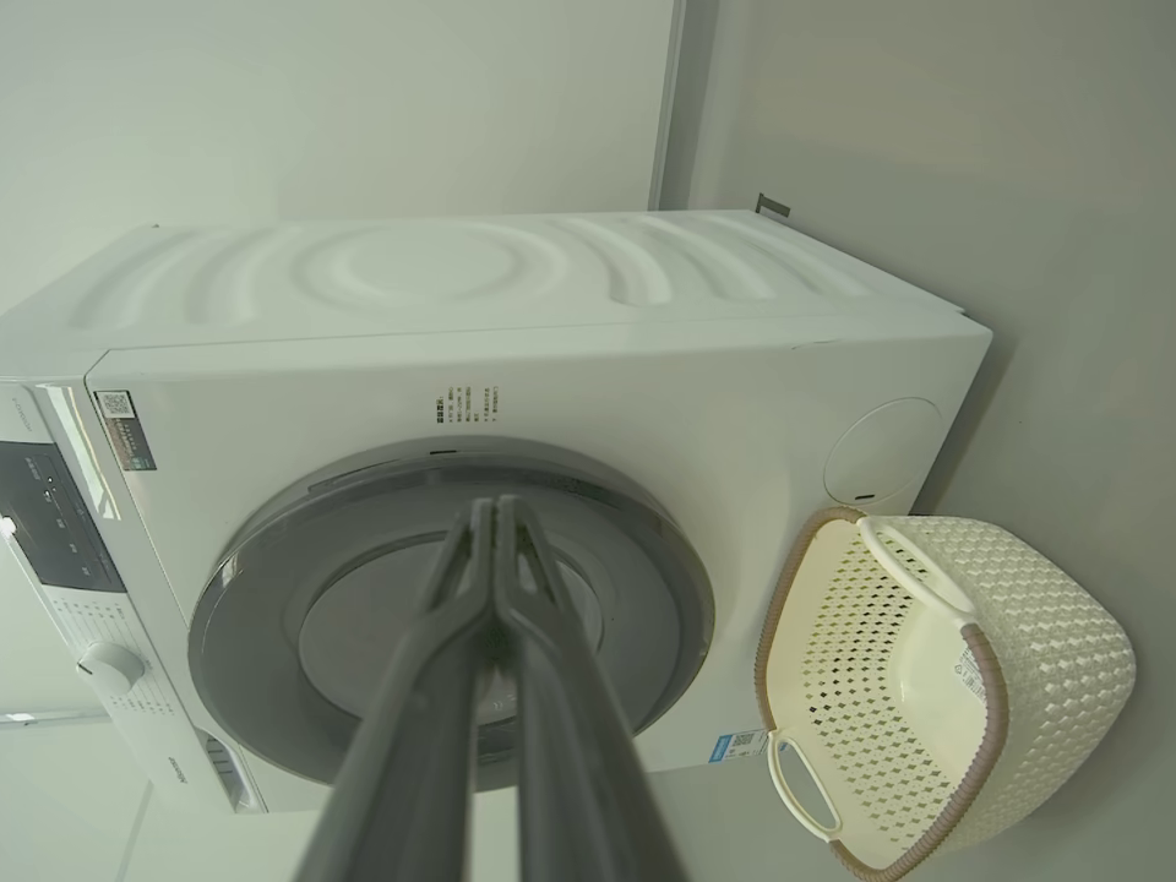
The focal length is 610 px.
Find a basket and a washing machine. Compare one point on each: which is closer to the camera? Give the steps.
Basket: at (947, 659), depth ~ 54.6 cm
Washing machine: at (234, 414), depth ~ 41.4 cm
Depths: 41.4 < 54.6
Answer: washing machine
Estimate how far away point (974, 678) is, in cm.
50.2
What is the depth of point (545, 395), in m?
0.435
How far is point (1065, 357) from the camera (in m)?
0.433
